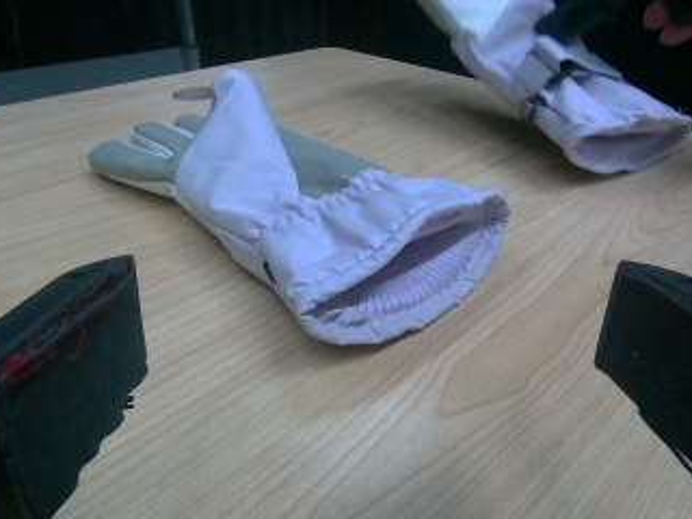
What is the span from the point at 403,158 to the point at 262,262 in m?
0.169

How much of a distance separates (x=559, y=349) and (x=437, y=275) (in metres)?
0.054

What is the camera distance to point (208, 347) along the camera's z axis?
0.178 m

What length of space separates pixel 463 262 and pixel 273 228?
0.282 feet

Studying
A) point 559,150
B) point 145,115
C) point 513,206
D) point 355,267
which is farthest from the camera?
point 145,115

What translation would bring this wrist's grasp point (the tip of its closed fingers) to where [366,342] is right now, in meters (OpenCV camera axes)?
(0.002, 0.024, 0.061)

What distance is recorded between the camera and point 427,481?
0.137m

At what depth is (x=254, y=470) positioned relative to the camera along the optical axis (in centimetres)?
13.7

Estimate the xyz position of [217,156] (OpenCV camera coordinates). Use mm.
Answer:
(-63, -50, 227)

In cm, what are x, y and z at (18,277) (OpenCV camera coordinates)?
(-15.2, 0.9, 20.8)

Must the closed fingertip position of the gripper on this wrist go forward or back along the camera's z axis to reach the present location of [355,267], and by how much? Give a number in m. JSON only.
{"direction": "forward", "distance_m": 0.056}

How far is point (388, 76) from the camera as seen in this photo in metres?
0.514

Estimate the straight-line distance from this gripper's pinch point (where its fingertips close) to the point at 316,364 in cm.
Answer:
7.0

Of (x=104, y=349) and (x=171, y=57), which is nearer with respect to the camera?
(x=104, y=349)

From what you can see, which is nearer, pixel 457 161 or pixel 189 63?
pixel 457 161

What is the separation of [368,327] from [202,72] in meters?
0.457

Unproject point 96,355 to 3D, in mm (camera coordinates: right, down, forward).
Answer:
(-40, 15, 73)

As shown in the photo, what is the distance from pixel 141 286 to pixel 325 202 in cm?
9.1

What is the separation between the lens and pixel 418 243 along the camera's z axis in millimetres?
207

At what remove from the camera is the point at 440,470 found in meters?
0.140

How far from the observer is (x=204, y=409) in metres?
0.154

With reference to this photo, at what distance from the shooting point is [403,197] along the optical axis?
7.64 inches

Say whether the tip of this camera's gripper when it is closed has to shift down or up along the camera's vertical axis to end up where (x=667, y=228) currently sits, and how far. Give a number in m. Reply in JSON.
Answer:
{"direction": "up", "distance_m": 0.023}

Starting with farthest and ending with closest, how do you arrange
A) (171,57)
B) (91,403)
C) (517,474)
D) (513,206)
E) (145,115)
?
(171,57) > (145,115) > (513,206) > (517,474) > (91,403)

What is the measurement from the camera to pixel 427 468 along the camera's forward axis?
0.140m

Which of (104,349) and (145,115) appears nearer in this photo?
(104,349)

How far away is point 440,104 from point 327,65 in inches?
7.11
